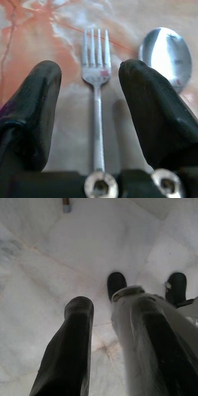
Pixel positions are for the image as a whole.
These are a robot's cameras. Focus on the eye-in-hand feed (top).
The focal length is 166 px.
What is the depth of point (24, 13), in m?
0.191
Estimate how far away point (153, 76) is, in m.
0.072
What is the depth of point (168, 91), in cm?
6.3
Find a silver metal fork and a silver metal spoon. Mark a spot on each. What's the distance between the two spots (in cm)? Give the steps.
Silver metal fork: pixel (96, 103), depth ~ 11.2 cm
Silver metal spoon: pixel (166, 56), depth ~ 11.9 cm
Gap in the image plane ~ 6.1 cm
Depth gap = 11.9 - 11.2 = 0.7 cm
Straight-line distance = sqrt(gap in the image plane**2 + depth gap**2) = sqrt(6.1**2 + 0.7**2) = 6.1 cm
